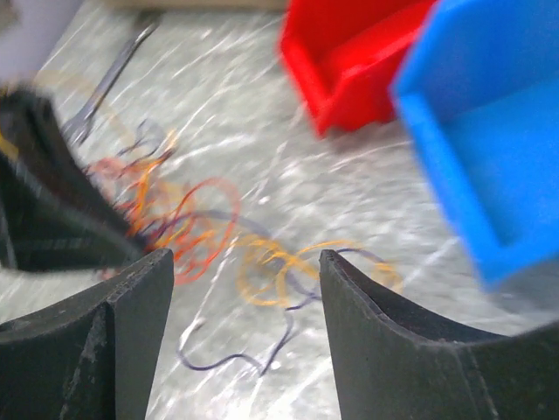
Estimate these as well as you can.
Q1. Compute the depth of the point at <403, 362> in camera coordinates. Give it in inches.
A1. Approximately 2.5 in.

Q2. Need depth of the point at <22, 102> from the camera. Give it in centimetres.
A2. Depth: 19.0 cm.

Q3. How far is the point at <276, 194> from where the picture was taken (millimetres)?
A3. 351 mm, roughly.

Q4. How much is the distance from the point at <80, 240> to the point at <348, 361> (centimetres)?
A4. It comes to 18.8 cm.

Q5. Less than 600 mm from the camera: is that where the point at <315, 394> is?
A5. Yes.

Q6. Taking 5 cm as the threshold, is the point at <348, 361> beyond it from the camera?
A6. Yes.

